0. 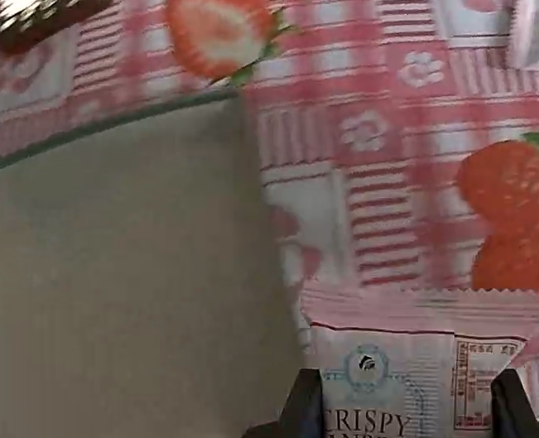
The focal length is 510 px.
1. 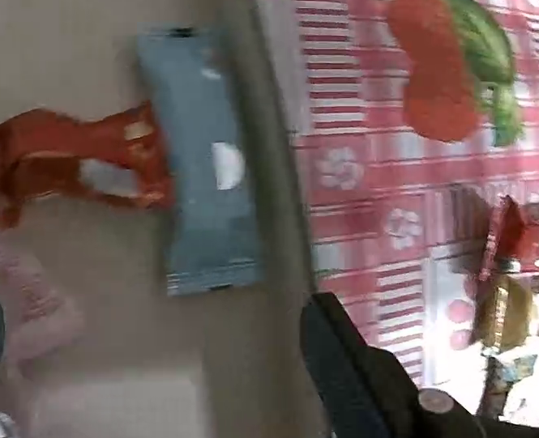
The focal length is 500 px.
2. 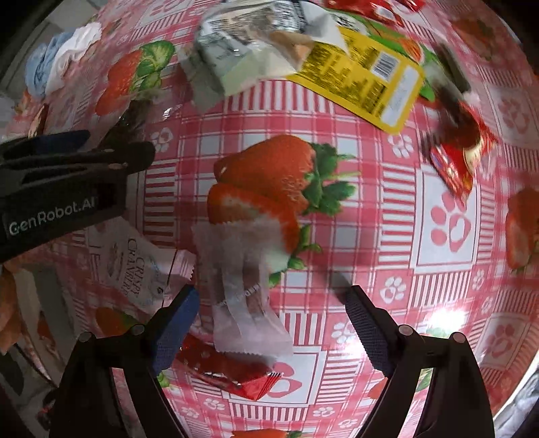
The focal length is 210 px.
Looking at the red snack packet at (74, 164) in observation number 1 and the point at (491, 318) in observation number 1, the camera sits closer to the red snack packet at (74, 164) in observation number 1.
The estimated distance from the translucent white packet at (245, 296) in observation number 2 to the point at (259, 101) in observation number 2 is 137 millimeters.
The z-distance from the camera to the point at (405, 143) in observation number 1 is 218 millimeters.
